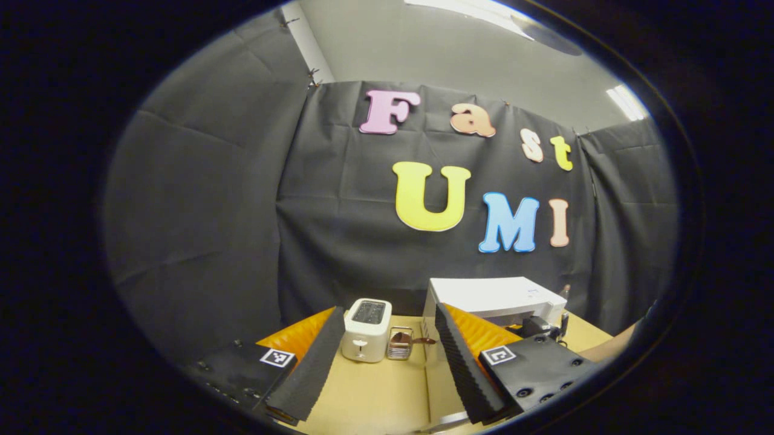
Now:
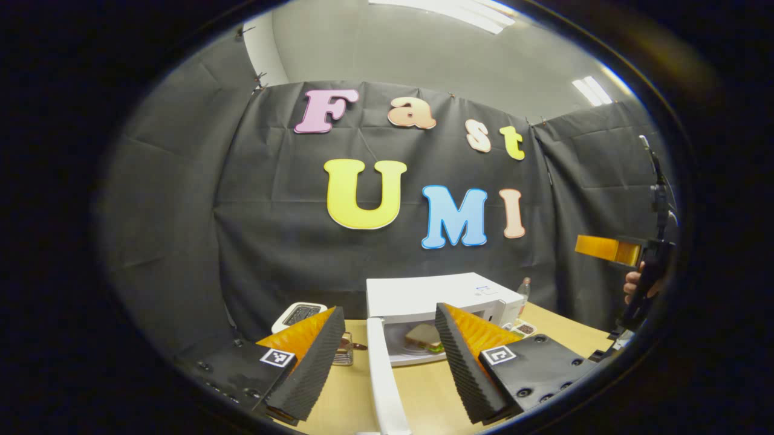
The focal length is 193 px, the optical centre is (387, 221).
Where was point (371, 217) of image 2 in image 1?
[437, 220]
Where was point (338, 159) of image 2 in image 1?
[406, 161]
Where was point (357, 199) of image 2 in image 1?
[425, 202]
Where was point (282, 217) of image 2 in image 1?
[350, 215]
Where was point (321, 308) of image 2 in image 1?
[385, 304]
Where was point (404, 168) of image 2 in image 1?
[468, 174]
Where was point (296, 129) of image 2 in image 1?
[361, 129]
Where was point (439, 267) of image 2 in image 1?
[492, 271]
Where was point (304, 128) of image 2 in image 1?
[369, 128]
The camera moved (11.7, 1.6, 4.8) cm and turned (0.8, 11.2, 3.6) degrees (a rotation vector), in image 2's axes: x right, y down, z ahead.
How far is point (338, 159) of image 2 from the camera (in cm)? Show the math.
In image 1: (406, 161)
Lens distortion: too large to triangulate
Estimated depth ≈ 79.3 cm
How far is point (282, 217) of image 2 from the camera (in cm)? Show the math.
In image 1: (350, 215)
Lens distortion: too large to triangulate
Estimated depth ≈ 69.6 cm
